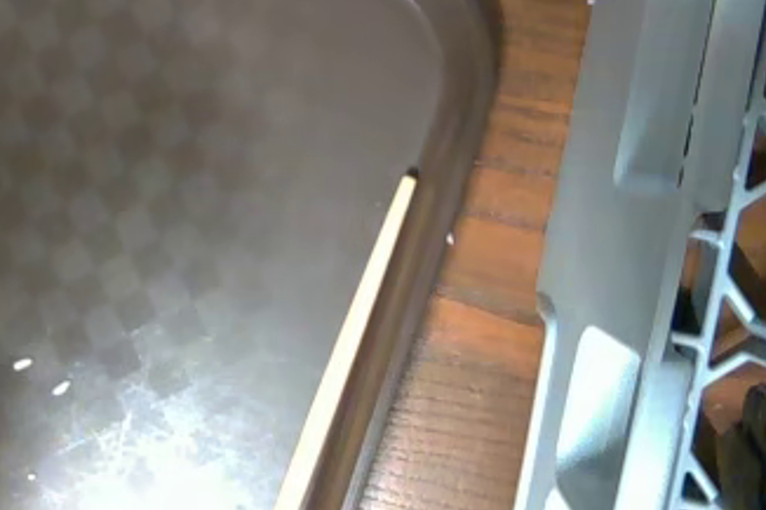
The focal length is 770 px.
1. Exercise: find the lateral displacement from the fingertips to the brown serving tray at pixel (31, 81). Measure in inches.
4.1 inches to the left.
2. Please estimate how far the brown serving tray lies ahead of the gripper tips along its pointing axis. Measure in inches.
6.9 inches.
